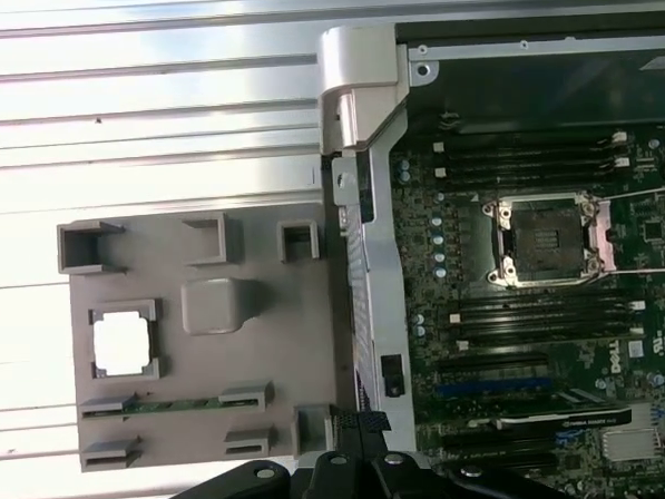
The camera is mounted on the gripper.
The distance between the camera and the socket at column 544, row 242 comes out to 36 cm.
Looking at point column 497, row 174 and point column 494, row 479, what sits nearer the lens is point column 494, row 479.
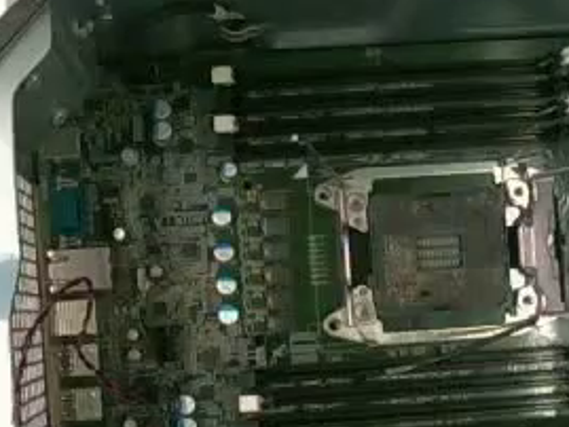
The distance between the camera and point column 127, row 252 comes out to 35 cm.
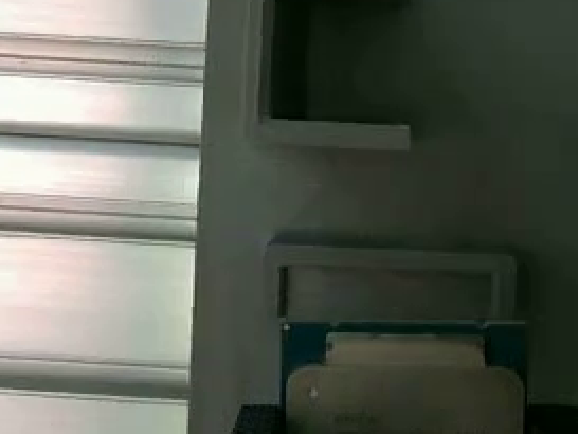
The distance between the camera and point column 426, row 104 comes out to 20 cm.
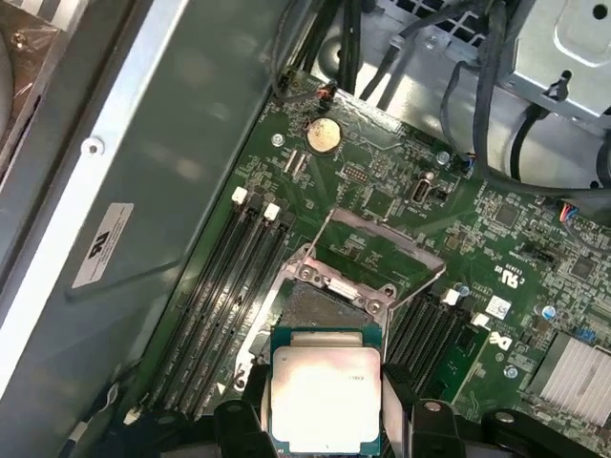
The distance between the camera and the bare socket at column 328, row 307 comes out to 23 cm.
